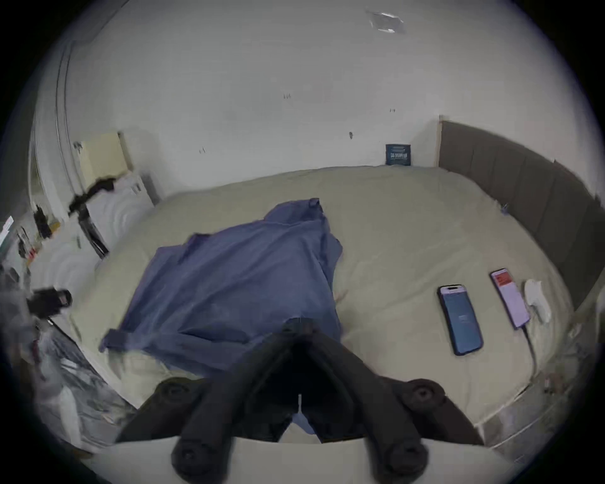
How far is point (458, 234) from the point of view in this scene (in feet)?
1.252

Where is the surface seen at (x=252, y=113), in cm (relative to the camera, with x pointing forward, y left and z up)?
(85.7, 29.6, 76.0)

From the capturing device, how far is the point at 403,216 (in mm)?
489

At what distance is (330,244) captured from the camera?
41.8 centimetres

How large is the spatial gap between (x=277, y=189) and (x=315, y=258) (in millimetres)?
513

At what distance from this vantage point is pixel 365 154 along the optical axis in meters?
0.977

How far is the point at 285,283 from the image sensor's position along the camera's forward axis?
13.93 inches

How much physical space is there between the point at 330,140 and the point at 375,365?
3.525 feet

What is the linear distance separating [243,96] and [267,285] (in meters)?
1.072

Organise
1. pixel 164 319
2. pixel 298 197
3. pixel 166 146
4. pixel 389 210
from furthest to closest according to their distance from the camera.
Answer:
pixel 166 146 > pixel 298 197 > pixel 389 210 > pixel 164 319

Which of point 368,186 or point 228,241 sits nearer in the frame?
point 228,241

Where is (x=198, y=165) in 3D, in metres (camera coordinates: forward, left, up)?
(1.059, 0.738, 0.546)

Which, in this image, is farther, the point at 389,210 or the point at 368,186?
the point at 368,186

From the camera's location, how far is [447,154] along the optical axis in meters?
0.730

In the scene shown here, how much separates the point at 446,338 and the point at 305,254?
0.344 meters

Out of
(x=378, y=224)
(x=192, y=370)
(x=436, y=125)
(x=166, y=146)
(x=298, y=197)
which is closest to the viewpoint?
(x=192, y=370)

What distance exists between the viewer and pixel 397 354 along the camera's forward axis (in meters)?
0.223

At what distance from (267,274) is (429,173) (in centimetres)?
92.6

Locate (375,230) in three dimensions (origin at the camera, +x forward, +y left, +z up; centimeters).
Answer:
(45.9, -19.6, 3.1)

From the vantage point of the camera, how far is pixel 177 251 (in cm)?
48.6

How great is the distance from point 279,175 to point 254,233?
2.006 feet

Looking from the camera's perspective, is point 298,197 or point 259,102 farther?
point 259,102

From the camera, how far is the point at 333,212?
55.5cm
